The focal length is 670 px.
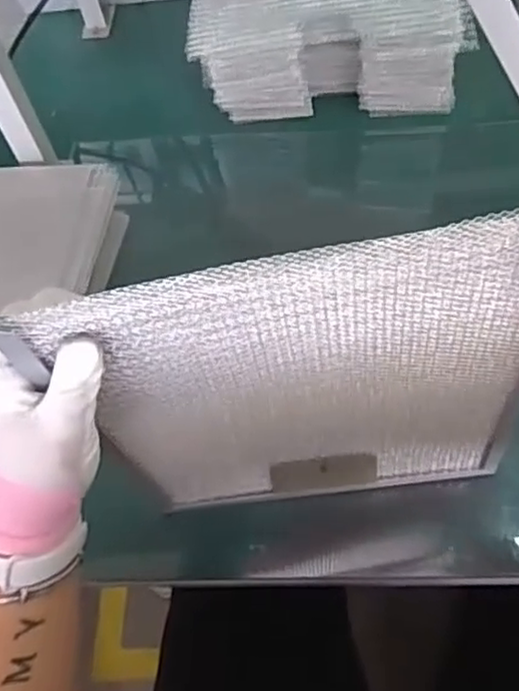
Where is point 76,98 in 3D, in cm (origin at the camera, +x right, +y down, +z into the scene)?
(-28.6, -38.5, 100.1)

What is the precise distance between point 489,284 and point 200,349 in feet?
0.500

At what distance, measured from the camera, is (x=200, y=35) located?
67.2cm

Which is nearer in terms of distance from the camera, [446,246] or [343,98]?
[446,246]

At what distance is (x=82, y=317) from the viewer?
313mm

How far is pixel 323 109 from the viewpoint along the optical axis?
2.604 ft

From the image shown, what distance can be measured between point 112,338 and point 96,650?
105.3 centimetres

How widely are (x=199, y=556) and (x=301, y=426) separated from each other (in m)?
0.372

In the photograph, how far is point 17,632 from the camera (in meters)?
0.385

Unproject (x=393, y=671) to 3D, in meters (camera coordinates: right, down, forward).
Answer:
(0.209, 0.495, 1.117)

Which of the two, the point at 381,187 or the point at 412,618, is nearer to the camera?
the point at 381,187

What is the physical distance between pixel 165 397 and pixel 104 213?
13.36 inches

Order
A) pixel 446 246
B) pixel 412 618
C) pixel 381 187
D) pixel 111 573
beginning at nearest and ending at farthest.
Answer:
pixel 446 246
pixel 111 573
pixel 381 187
pixel 412 618

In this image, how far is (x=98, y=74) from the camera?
3.267ft

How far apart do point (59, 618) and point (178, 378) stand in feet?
0.486

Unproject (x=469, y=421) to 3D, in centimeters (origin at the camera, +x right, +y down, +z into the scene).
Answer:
(15.4, 5.4, 49.7)

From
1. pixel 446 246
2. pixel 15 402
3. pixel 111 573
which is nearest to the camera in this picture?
pixel 446 246

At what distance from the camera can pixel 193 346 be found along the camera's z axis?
353 mm

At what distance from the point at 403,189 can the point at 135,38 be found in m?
0.484

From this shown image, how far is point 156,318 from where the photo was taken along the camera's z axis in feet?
1.068

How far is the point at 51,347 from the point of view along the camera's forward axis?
33.0cm

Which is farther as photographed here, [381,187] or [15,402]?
[381,187]

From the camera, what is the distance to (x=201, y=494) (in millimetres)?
572
